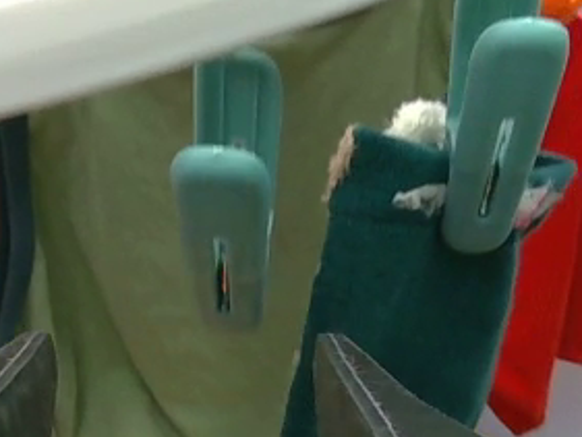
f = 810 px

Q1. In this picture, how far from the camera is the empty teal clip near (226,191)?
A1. Somewhere near 151 millimeters.

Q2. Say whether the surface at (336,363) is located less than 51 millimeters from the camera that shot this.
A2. No.

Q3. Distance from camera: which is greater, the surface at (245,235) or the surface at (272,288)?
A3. The surface at (272,288) is farther.

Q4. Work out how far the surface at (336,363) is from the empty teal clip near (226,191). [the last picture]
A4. That's roughly 41 millimeters.

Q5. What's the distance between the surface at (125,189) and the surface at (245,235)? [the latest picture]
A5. I'd say 351 millimeters.

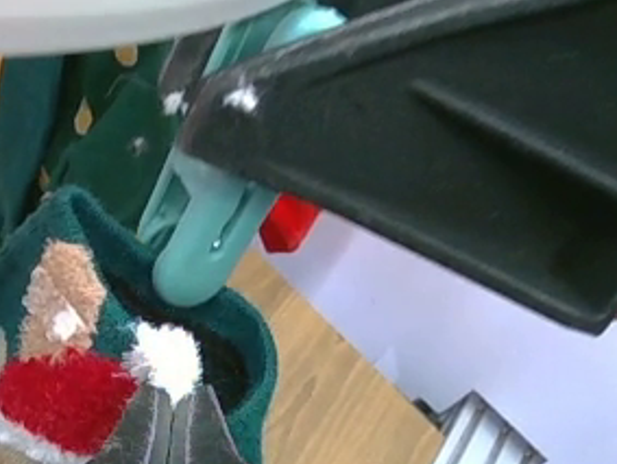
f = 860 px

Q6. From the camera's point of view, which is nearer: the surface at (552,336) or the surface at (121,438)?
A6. It looks like the surface at (121,438) is nearer.

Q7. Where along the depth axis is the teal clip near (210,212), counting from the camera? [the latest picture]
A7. Looks like 151 millimeters.

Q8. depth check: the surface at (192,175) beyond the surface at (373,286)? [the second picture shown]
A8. No.

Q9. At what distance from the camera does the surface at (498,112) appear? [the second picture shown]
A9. Its depth is about 144 millimeters.

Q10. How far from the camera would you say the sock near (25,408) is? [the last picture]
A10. Roughly 150 millimeters from the viewpoint.

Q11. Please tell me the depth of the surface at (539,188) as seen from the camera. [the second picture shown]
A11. Maybe 154 millimeters.

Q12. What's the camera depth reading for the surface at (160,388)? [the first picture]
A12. 555 millimeters or so.

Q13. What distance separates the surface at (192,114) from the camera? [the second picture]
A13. It's about 138 millimeters away.

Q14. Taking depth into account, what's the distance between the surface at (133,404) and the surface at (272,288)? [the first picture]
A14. Straight line: 136 millimeters.

